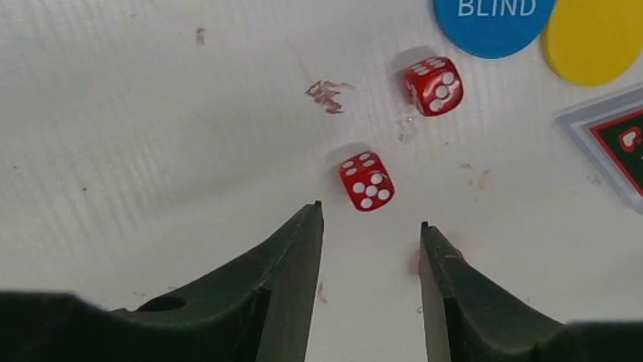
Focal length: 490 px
Is the breadth of the red die at pixel (433, 82) smaller than 2 inches?
A: Yes
B: No
A
The yellow disc is how far from the camera?
A: 8.0 inches
B: 14.1 inches
A
Quick check: how far is the dark triangular token at pixel (628, 130) from the yellow disc at pixel (601, 21)?
A: 2.0 inches
B: 2.9 inches
A
